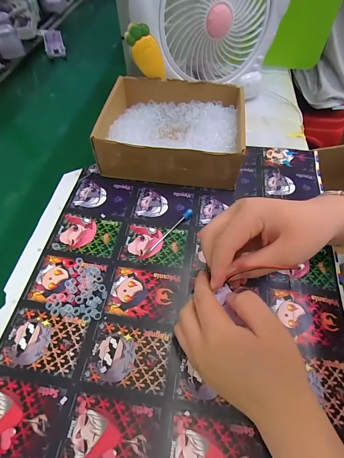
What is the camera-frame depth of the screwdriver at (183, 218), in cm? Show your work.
Edge pixels: (191, 209), (151, 251)
True size across the view ≈ 7.8 cm
Apparent size = √((191 - 151)² + (251 - 209)²) = 58 px
Focal length ≈ 260 px
Distance = focal length · true size / apparent size = 260 · 7.8 / 58 = 35.0 cm
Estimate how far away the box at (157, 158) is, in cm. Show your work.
Edge pixels: (90, 135), (245, 135)
True size across the view ≈ 24.7 cm
Apparent size = 245 - 90 = 155 px
Distance = focal length · true size / apparent size = 260 · 24.7 / 155 = 41.4 cm
